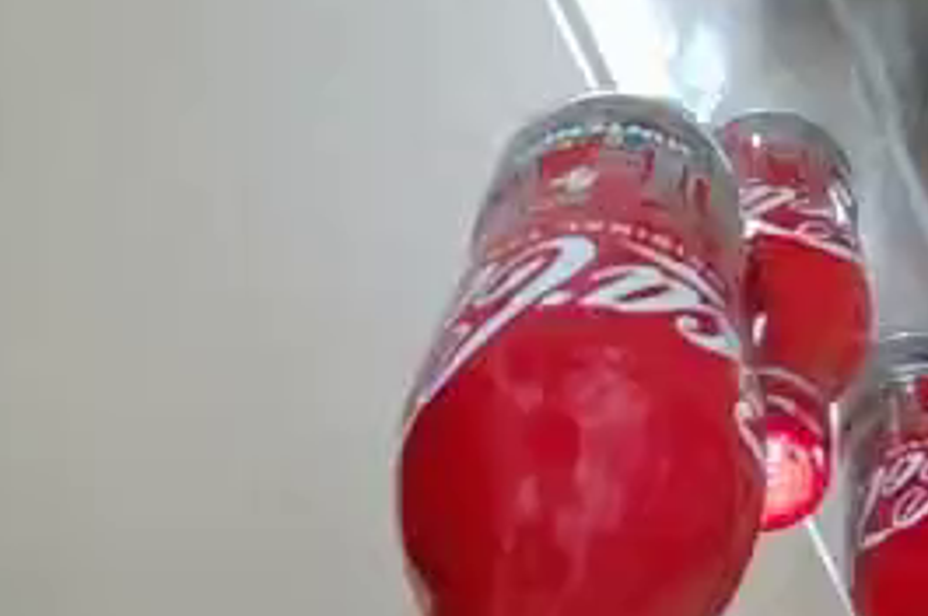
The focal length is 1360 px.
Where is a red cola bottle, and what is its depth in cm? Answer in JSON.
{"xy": [583, 411], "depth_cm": 17.1}
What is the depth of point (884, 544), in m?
0.35
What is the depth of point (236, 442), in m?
0.67
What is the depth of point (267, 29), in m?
0.59
